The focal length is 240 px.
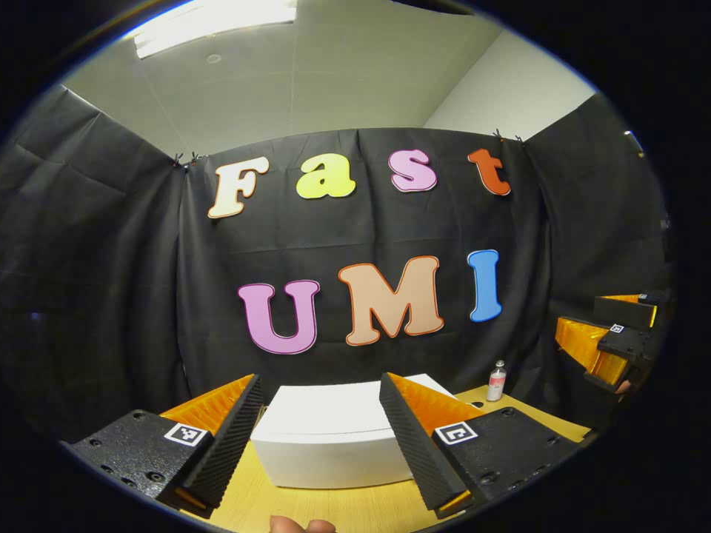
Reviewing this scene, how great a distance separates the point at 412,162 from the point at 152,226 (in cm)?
106.7

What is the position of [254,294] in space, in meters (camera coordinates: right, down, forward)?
(-0.344, 0.108, 0.753)

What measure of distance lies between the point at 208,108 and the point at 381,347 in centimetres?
221.1

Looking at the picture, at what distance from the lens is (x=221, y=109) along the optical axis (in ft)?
4.203

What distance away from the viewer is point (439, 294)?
0.788 metres

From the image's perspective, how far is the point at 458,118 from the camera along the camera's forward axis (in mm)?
1428

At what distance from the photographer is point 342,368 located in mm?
737

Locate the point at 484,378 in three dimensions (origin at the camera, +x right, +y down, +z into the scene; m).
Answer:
(0.555, 0.510, 0.771)

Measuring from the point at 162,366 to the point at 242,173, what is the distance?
3.104ft

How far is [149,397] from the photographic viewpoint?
44.8cm

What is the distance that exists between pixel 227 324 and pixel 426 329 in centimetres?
70.3

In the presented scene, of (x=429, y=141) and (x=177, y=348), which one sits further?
(x=429, y=141)

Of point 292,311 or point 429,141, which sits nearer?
point 292,311

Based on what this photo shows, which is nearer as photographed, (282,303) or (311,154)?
(282,303)

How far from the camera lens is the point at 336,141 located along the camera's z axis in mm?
895

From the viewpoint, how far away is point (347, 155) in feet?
2.863

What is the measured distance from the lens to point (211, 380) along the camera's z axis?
69.4 cm
